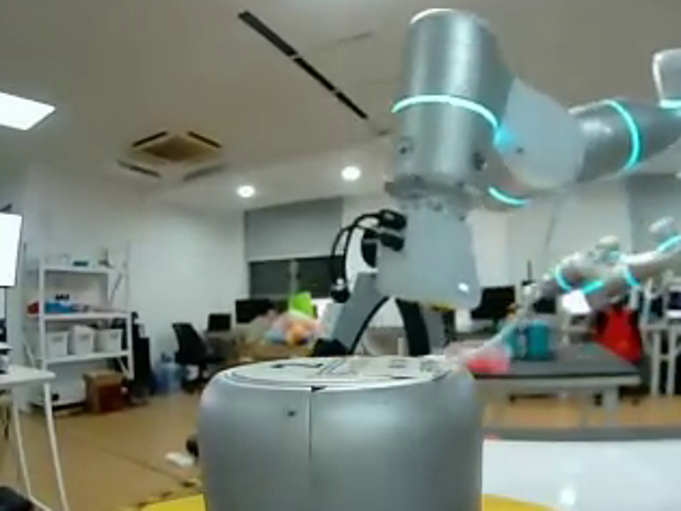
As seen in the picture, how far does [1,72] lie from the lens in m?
2.324

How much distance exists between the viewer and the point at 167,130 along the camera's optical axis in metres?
3.790

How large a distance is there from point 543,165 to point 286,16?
2.394 meters

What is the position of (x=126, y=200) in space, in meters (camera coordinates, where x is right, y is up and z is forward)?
(-2.530, 0.697, 5.001)

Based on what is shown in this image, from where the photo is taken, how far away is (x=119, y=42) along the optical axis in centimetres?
238.4

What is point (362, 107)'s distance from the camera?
3618 mm

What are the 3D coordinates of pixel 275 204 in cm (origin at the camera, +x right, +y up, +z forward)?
(-84.9, 67.2, 595.6)

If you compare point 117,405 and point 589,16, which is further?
point 117,405

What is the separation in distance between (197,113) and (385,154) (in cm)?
194.1

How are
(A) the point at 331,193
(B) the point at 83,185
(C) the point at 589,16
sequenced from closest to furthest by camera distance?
(C) the point at 589,16 < (B) the point at 83,185 < (A) the point at 331,193

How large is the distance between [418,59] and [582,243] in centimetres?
483.1

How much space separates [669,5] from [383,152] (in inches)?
121.72

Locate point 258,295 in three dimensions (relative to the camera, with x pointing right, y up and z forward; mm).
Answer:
(-1079, -516, 5936)

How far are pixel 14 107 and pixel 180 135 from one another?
157.5 centimetres

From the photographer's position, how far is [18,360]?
3741 mm

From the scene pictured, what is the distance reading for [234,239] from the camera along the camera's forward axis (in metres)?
6.244

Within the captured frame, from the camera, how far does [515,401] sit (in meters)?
3.675

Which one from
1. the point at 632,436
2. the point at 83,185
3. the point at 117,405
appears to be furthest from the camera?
the point at 83,185

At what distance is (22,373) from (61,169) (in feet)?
11.478

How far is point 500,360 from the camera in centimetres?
148.6

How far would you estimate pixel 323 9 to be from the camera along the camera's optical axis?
7.646 feet

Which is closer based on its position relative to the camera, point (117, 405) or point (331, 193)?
point (117, 405)

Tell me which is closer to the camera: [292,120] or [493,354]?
[493,354]
